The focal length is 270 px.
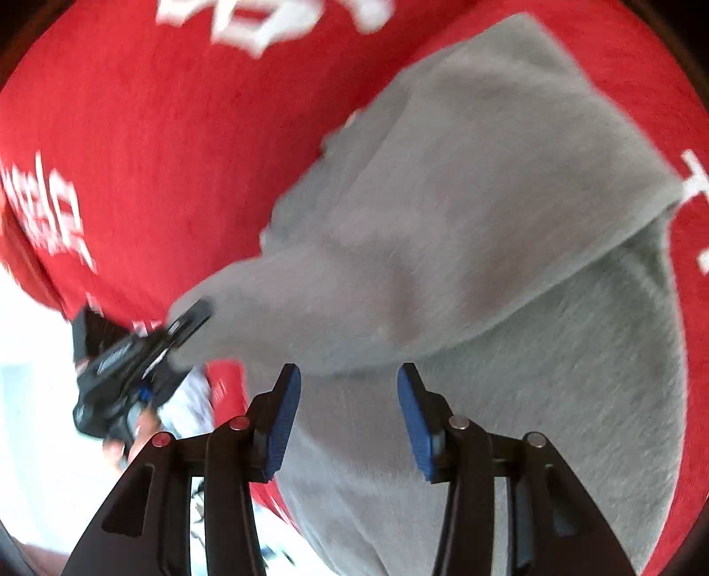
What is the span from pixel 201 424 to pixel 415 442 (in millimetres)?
876

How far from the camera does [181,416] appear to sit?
0.69 m

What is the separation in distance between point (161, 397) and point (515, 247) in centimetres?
30.9

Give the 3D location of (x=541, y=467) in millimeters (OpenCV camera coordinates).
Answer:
(52, 46, 50)

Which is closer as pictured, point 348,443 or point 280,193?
point 348,443

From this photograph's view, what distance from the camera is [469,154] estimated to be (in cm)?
11.9

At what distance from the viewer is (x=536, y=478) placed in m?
0.05

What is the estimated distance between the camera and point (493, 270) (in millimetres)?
115

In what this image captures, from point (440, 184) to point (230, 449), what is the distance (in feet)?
0.49

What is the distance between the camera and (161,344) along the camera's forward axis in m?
0.17

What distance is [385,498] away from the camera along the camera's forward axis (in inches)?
6.33

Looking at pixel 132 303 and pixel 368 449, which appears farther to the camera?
pixel 132 303

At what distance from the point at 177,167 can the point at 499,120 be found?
0.30 metres

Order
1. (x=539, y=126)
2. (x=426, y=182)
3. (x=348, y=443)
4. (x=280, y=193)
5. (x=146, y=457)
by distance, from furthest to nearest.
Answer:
(x=280, y=193), (x=348, y=443), (x=426, y=182), (x=539, y=126), (x=146, y=457)

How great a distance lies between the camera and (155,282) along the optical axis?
0.40 metres

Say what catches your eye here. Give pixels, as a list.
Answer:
- red cloth [155,133]

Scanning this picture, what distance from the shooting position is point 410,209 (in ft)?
0.49

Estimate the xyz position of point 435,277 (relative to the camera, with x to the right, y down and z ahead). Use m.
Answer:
(0.044, -0.011, 0.139)
